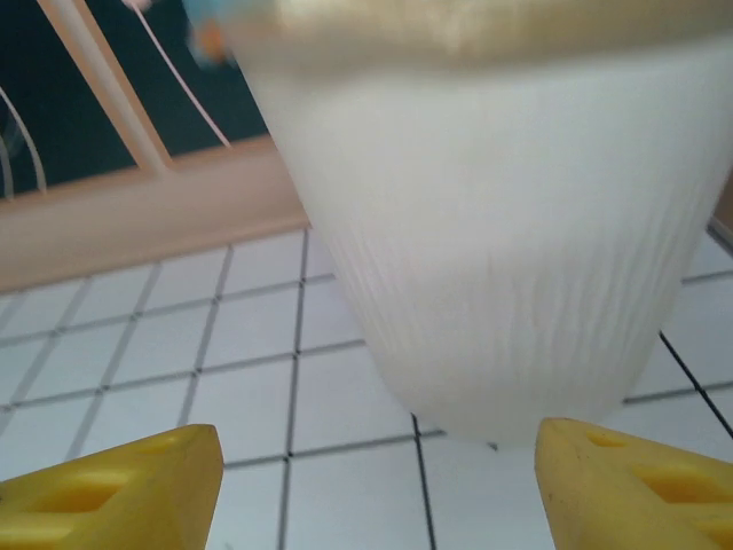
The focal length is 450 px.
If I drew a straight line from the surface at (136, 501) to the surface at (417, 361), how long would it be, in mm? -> Estimated: 215 millimetres.
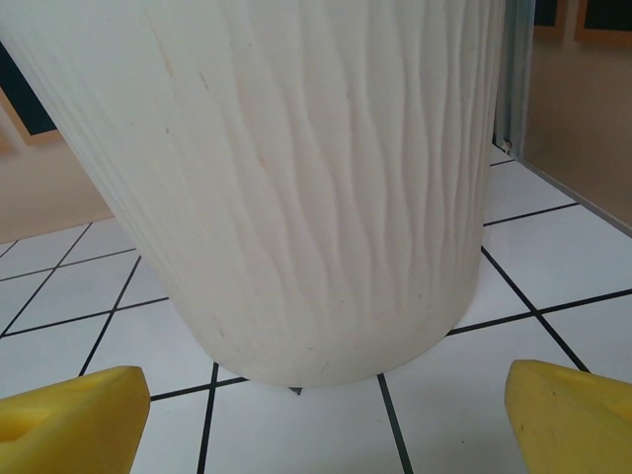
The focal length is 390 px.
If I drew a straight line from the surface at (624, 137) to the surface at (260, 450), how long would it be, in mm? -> Estimated: 371 millimetres.
